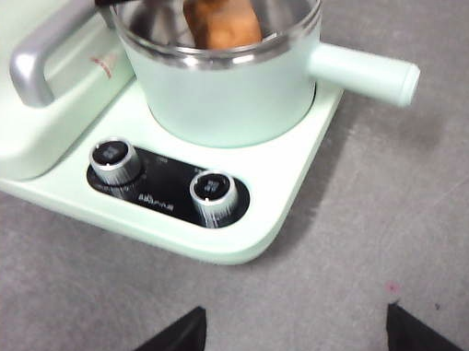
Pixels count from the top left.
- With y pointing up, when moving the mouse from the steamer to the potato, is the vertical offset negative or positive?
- positive
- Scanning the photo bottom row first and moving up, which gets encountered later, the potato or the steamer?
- the potato
